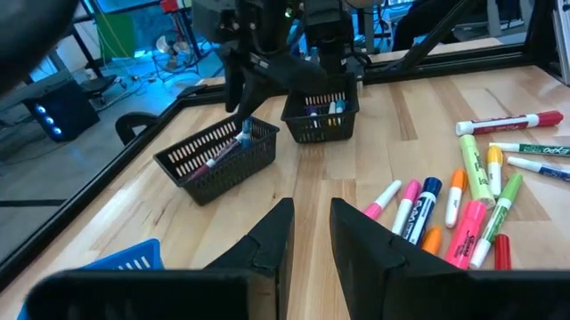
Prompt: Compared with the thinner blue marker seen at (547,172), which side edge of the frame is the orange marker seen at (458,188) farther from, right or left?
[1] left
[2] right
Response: [2] right

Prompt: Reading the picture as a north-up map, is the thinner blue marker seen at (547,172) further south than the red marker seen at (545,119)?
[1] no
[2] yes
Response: [2] yes

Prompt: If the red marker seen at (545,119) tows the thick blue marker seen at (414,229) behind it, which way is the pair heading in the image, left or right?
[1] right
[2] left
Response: [1] right

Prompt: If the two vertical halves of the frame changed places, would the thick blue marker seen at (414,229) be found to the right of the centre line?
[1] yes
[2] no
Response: [2] no

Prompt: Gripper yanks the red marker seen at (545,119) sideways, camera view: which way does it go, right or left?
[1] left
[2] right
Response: [1] left

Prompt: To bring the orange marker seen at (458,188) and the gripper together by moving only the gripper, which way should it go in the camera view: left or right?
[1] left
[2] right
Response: [2] right

